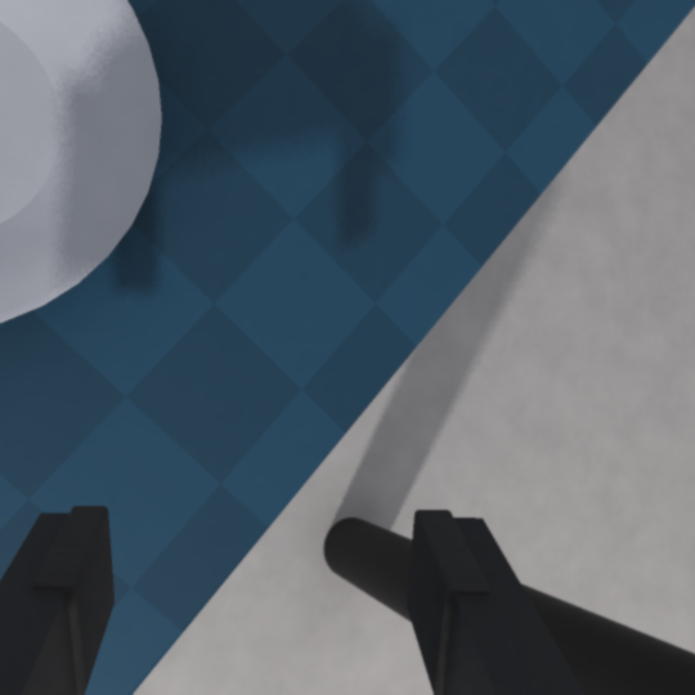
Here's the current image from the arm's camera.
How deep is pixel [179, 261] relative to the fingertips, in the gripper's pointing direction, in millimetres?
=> 119 millimetres
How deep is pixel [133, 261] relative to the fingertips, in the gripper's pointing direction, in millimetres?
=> 114 millimetres
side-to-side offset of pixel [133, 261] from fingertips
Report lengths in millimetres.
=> 47 millimetres left
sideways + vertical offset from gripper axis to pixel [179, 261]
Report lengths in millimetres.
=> 31 millimetres left, 45 millimetres up
